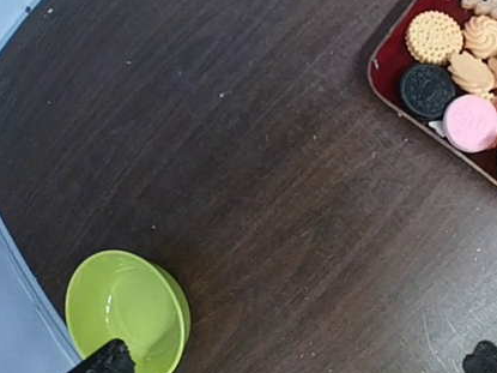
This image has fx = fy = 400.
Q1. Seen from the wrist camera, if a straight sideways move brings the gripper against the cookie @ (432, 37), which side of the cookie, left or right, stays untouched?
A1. right

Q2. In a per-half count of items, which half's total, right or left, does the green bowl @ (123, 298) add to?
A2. left

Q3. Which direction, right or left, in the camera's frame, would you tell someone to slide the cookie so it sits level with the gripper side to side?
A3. left

